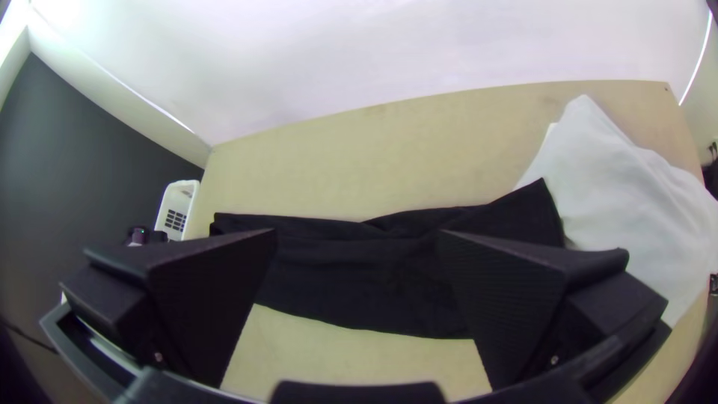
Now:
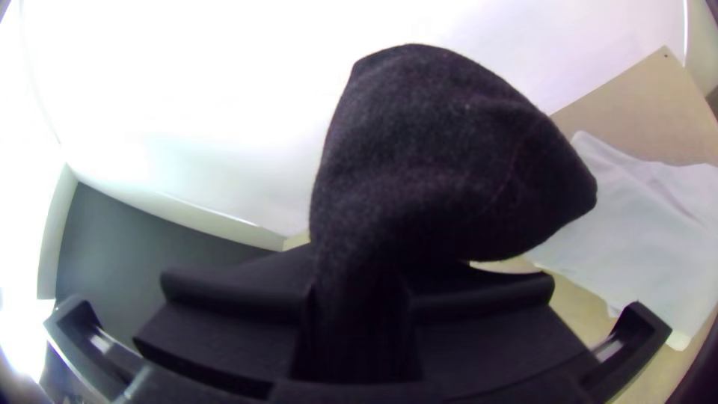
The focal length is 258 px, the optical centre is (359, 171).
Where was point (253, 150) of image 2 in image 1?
[218, 28]
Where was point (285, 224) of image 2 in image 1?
[218, 134]
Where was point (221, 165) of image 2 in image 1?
[176, 41]
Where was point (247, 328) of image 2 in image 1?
on the gripper
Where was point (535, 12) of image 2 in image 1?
out of view
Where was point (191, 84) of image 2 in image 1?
out of view
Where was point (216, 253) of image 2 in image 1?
[140, 155]
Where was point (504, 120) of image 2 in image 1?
moved
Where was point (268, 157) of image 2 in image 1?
[230, 41]
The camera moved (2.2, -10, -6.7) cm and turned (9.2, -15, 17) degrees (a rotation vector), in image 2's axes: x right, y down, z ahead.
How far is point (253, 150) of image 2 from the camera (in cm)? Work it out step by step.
Same point in image 1: (218, 28)
Lens distortion: too large to triangulate
Depth by eye ≈ 64.1 cm
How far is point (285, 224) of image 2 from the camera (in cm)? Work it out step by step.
Same point in image 1: (218, 134)
Lens distortion: too large to triangulate
Depth by eye ≈ 113.6 cm
